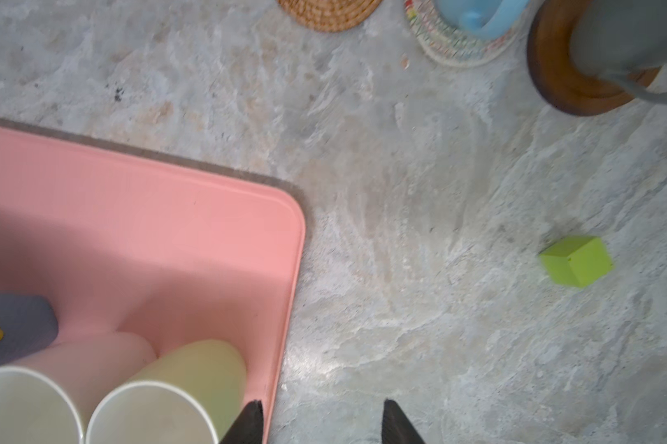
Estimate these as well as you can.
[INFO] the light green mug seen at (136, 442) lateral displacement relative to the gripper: 13.0 centimeters left
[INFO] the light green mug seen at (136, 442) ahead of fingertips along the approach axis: 5.7 centimeters
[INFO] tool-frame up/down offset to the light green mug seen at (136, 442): 11.0 centimeters down
